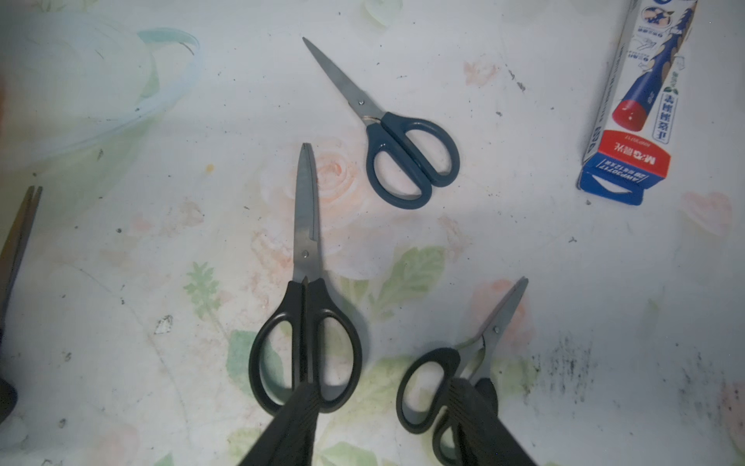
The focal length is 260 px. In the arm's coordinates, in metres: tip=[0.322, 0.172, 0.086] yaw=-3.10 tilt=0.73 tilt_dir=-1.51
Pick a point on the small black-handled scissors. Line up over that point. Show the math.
Small black-handled scissors: at (306, 306)
Where the gripper would land: (376, 357)
Gap right in the picture ≈ -0.045 m
Gap up in the picture ≈ 0.029 m
Picture right, in the arm's axes = (cos(yaw), sin(yaw)) = (cos(-3.10), sin(-3.10)) = (-0.999, -0.042)
Picture up, in the arm's axes = (-sin(yaw), cos(yaw)) = (0.042, -0.999)
Move = gap right * picture right + gap up * picture up = -0.045 * (-0.999, -0.042) + 0.029 * (0.042, -0.999) = (0.046, -0.027) m
Goal = tip + move = (0.322, 0.172) + (0.046, -0.027) = (0.368, 0.145) m
Distance to move = sqrt(0.046^2 + (-0.027)^2) = 0.053 m
Lined up before moving (within 0.02 m)? 0.053 >= 0.02, so no
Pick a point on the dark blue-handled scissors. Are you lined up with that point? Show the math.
Dark blue-handled scissors: at (389, 127)
Where the gripper would land: (376, 357)
Gap right in the picture ≈ 0.009 m
Gap up in the picture ≈ 0.152 m
Picture right, in the arm's axes = (cos(yaw), sin(yaw)) = (cos(-3.10), sin(-3.10)) = (-0.999, -0.042)
Picture up, in the arm's axes = (-sin(yaw), cos(yaw)) = (0.042, -0.999)
Move = gap right * picture right + gap up * picture up = 0.009 * (-0.999, -0.042) + 0.152 * (0.042, -0.999) = (-0.003, -0.152) m
Goal = tip + move = (0.322, 0.172) + (-0.003, -0.152) = (0.319, 0.020) m
Distance to move = sqrt((-0.003)^2 + (-0.152)^2) = 0.152 m
Lined up (within 0.02 m)? 0.152 >= 0.02, so no
